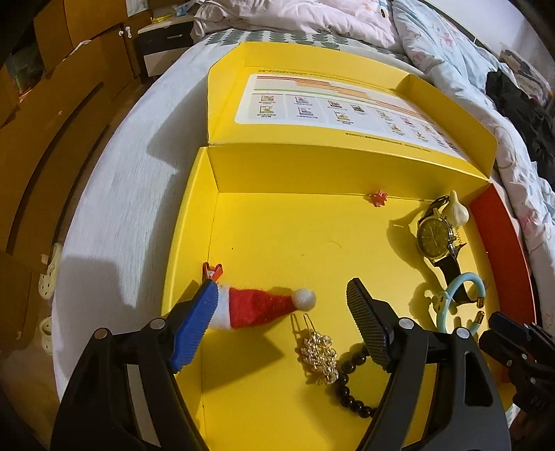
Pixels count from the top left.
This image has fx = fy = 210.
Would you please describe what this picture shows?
Black gripper fingers reach over an open yellow box holding a few small items, including a red and white piece, a string of black beads and a pale blue curved object, with rumpled patterned fabric behind it.
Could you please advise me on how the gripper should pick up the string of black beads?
Close the jaws gently around a few of the beads and lift slowly so that the string isn't strained.
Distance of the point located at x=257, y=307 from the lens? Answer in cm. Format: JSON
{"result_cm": 12.2}
